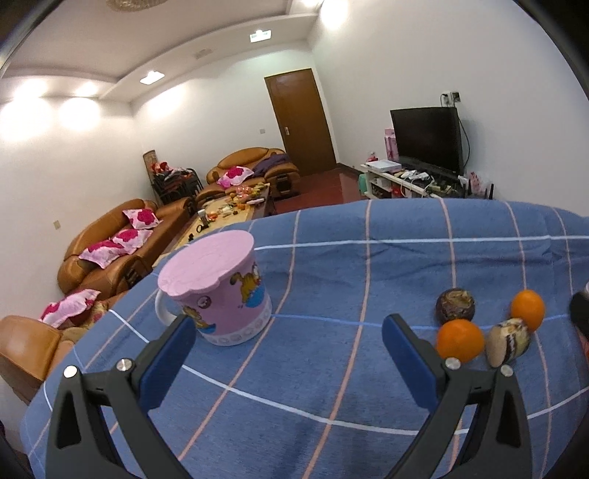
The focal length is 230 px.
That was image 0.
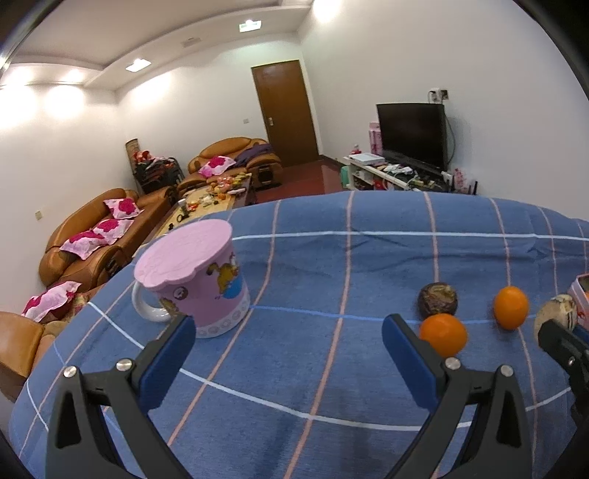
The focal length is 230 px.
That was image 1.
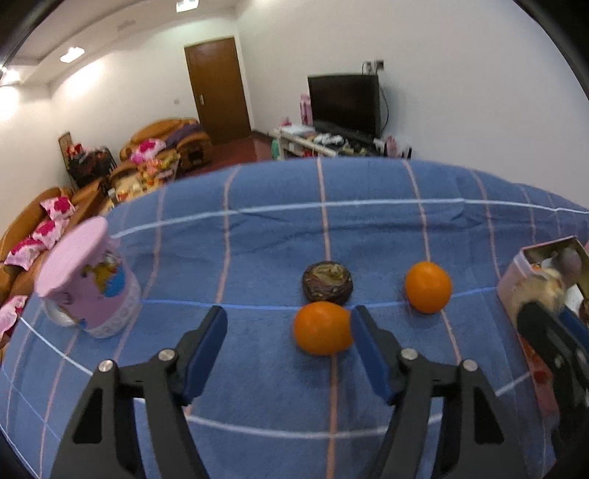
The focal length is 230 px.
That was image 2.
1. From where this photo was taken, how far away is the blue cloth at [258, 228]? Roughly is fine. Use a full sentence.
From where the picture was taken, the blue cloth at [258, 228] is about 20 centimeters away.
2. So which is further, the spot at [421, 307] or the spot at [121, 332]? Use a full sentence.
Between the spot at [421, 307] and the spot at [121, 332], the more distant from the lens is the spot at [121, 332].
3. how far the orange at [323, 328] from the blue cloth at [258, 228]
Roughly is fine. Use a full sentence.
The 3D distance between the orange at [323, 328] and the blue cloth at [258, 228] comes to 11 centimeters.
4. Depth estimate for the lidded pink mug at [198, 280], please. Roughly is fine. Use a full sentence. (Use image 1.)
The lidded pink mug at [198, 280] appears at a camera distance of 16 centimeters.
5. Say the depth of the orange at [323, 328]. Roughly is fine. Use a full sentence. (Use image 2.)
The estimated depth of the orange at [323, 328] from the camera is 12 centimeters.
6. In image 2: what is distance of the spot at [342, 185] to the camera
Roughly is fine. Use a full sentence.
The camera is separated from the spot at [342, 185] by 19 centimeters.
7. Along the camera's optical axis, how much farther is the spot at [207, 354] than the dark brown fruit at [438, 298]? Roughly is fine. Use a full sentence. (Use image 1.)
How much farther the spot at [207, 354] is than the dark brown fruit at [438, 298] from the camera: 3 centimeters.
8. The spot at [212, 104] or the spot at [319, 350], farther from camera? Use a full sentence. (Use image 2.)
Ranking the spot at [212, 104] and the spot at [319, 350] by depth, the farther comes out as the spot at [212, 104].
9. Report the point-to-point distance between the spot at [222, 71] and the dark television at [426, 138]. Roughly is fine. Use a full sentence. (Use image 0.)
The actual distance between the spot at [222, 71] and the dark television at [426, 138] is close to 373 centimeters.
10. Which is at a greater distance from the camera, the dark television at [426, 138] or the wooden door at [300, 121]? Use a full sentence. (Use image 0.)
Ranking the dark television at [426, 138] and the wooden door at [300, 121] by depth, the farther comes out as the wooden door.
